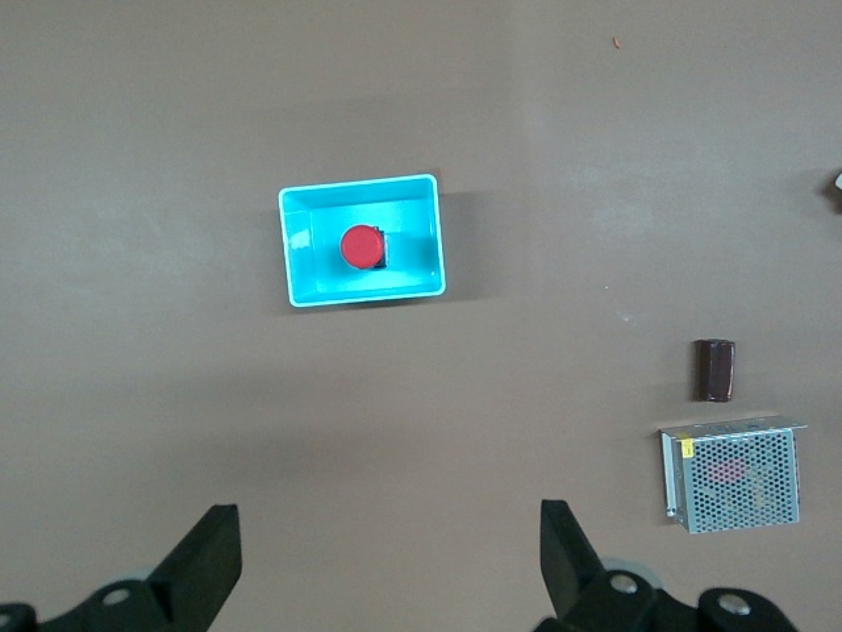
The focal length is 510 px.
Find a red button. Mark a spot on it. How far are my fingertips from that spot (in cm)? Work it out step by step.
Where the fingertips would meet: pixel (393, 514), depth ≈ 16.4 cm
Red button: pixel (362, 248), depth ≈ 45.8 cm
Ahead = object depth - fingertip depth = 45.8 - 16.4 = 29.4 cm
Right of the fingertips ≈ -4.6 cm
Down from the fingertips ≈ -12.8 cm
Distance = sqrt(ahead^2 + right^2 + down^2) = sqrt(29.4^2 + (-4.6)^2 + (-12.8)^2) = 32.4 cm
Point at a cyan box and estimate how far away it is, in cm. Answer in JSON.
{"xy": [299, 271], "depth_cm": 49.8}
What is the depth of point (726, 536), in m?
0.551
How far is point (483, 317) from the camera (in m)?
0.540
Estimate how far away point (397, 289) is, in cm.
52.6
